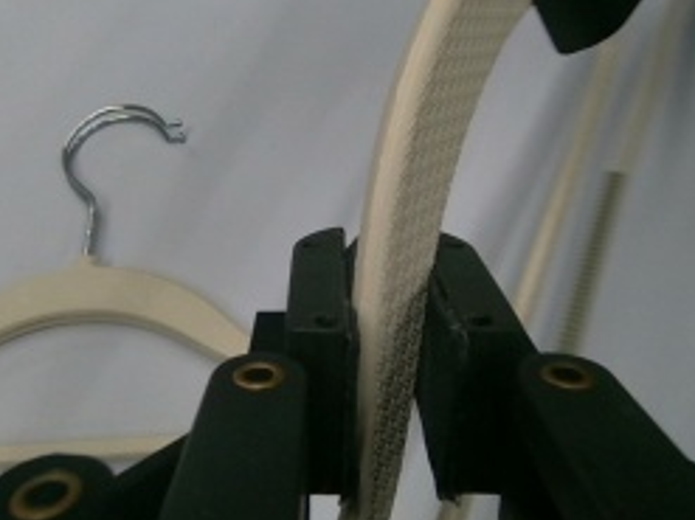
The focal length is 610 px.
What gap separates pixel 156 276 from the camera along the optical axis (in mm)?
234

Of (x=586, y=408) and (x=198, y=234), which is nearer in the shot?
(x=586, y=408)

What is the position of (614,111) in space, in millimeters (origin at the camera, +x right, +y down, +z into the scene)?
(117, -66, 273)

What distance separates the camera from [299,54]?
289mm

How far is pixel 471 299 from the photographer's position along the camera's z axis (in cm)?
8.5

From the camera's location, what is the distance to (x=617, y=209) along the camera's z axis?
25.1 cm

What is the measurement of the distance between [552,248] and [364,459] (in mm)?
180

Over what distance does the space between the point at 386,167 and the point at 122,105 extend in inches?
9.02

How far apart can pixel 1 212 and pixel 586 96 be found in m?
0.261

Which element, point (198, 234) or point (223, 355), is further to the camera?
point (198, 234)

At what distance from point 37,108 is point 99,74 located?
33 mm

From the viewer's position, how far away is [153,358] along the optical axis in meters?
0.224

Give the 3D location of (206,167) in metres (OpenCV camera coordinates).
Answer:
(-0.061, -0.040, 0.262)

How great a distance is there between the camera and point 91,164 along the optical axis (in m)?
0.262

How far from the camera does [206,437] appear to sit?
0.200ft

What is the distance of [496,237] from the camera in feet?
0.808

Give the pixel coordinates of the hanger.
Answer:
[423, 172]

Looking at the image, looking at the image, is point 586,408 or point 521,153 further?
point 521,153
